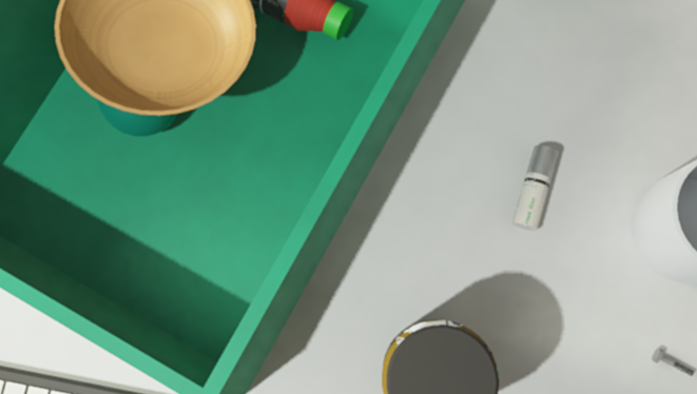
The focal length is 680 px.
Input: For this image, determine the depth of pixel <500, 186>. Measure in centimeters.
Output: ~58.5cm
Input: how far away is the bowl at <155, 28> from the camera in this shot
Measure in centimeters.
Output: ~55.9cm
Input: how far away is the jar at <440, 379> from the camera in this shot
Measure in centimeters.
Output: ~43.7cm
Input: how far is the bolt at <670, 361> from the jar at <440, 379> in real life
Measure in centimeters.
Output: ~22.5cm
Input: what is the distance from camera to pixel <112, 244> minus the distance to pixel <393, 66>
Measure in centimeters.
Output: ~10.7cm
